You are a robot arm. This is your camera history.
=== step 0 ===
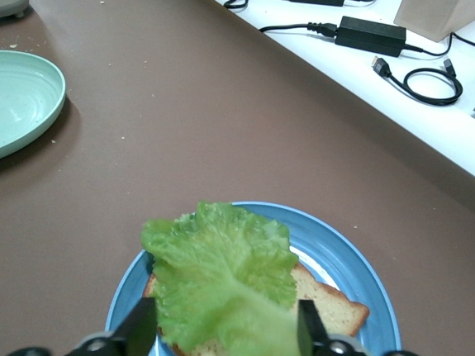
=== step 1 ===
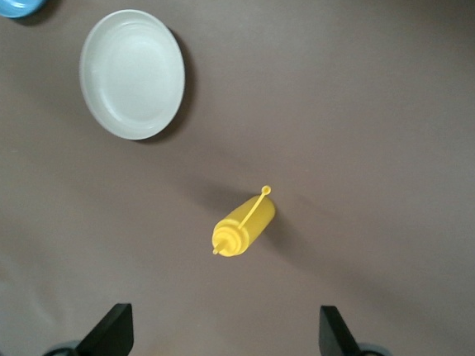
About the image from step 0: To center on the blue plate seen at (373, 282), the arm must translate right.
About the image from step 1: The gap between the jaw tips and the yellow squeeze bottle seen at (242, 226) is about 222 millimeters.
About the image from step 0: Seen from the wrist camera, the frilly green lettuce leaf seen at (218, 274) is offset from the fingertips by 9 millimeters to the left.
